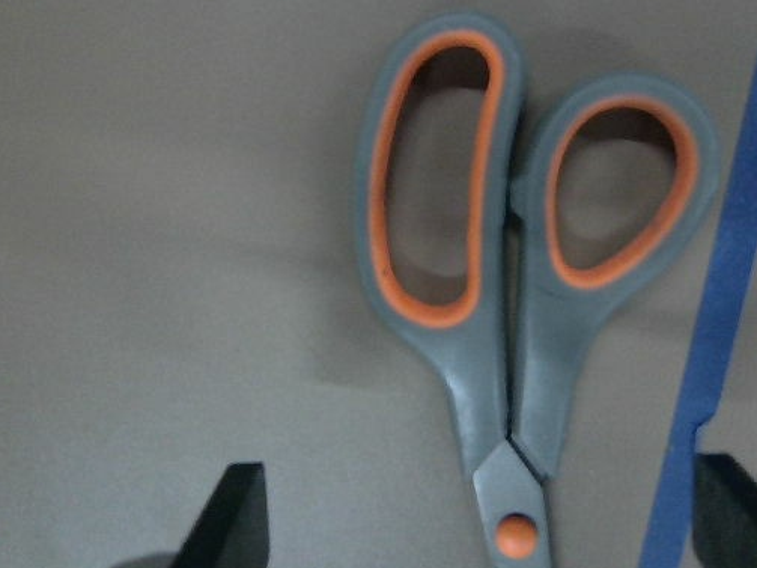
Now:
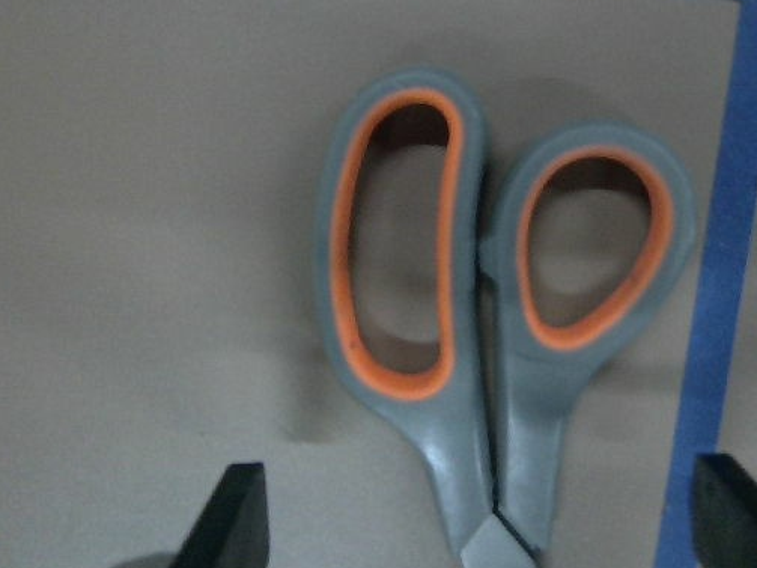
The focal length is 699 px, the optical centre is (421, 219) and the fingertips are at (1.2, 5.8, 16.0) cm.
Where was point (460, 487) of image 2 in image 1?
[477, 412]
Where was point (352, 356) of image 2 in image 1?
[383, 283]
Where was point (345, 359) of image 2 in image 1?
[376, 285]
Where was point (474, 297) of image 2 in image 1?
[503, 234]
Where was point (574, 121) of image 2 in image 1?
[609, 71]
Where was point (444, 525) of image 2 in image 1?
[459, 448]
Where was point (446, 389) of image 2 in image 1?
[469, 319]
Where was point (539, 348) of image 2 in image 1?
[561, 287]
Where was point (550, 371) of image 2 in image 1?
[569, 308]
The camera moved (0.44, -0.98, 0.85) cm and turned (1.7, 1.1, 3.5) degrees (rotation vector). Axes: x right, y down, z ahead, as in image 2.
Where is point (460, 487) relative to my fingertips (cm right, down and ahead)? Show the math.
In image 1: (477, 412)
Lens distortion: small
With the camera's turn undone = (477, 412) rotated by (-1.7, -1.1, -3.5) degrees = (476, 431)
Disparity in y = 431 − 487 = -56 px
Pixels from centre = 431 − 219 = 212 px
Depth = (focal length × move down − pixels from centre × move ahead) / disparity = (699 × (-0.98) − 212 × 0.85) / (-56) = (-685.02 − 180.2) / (-56) = -865.22 / (-56) = 15.5 cm
Right of the camera = (x − centre x) × depth / focal length = (460 − 421) × 15.5 / 699 = 0.9 cm
Down from the camera = (y − centre y) × depth / focal length = (487 − 219) × 15.5 / 699 = 5.9 cm
From the fingertips = (right, down, depth) − fingertips = (0.9, 5.9, 15.5) − (1.2, 5.8, 16.0) = (-0.3, 0.1, -0.5) cm
Would closing now pinch that exact spot? yes
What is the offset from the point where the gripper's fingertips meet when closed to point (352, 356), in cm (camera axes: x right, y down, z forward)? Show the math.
In image 1: (383, 283)
Lens distortion: small
With the camera's turn undone = (383, 283) rotated by (-1.7, -1.1, -3.5) degrees = (374, 307)
Disparity in y = 307 − 356 = -49 px
Pixels from centre = 307 − 219 = 88 px
Depth = (focal length × move down − pixels from centre × move ahead) / disparity = (699 × (-0.98) − 88 × 0.85) / (-49) = (-685.02 − 74.8) / (-49) = -759.82 / (-49) = 15.5 cm
Right of the camera = (x − centre x) × depth / focal length = (352 − 421) × 15.5 / 699 = -1.5 cm
Down from the camera = (y − centre y) × depth / focal length = (356 − 219) × 15.5 / 699 = 3.0 cm
From the fingertips = (right, down, depth) − fingertips = (-1.5, 3.0, 15.5) − (1.2, 5.8, 16.0) = (-2.7, -2.8, -0.5) cm
Would closing now pinch that exact spot? no
